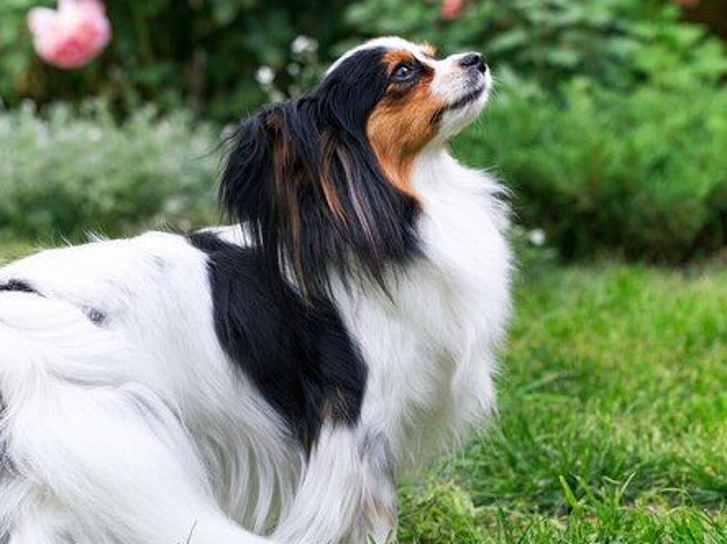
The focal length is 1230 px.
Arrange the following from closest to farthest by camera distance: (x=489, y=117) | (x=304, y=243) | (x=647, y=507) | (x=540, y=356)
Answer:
(x=304, y=243), (x=647, y=507), (x=540, y=356), (x=489, y=117)

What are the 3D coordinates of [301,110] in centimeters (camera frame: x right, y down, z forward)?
(-13, -34, 261)

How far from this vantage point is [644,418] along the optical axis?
3578mm

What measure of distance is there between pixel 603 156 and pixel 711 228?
2.44 feet

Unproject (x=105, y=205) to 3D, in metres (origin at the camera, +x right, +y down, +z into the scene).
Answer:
(-1.20, -0.31, 5.70)

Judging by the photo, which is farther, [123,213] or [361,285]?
[123,213]

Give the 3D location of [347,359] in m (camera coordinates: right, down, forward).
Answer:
(-0.04, 0.19, 2.63)

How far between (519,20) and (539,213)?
3.10 ft

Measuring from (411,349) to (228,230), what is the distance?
520mm

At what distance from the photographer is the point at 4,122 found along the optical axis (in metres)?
6.42

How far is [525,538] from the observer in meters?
2.72

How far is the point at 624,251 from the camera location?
559 cm

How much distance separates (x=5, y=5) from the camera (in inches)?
257

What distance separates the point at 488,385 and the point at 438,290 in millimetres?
287

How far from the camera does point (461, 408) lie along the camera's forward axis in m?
2.81

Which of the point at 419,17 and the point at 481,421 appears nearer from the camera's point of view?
the point at 481,421

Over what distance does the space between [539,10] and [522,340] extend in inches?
77.1

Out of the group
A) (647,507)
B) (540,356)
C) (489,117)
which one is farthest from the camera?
(489,117)

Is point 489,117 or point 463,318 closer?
point 463,318

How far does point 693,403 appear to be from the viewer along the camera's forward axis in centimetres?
363

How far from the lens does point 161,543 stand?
2.38 meters

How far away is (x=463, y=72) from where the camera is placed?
2.74 metres

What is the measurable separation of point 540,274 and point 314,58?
158 cm
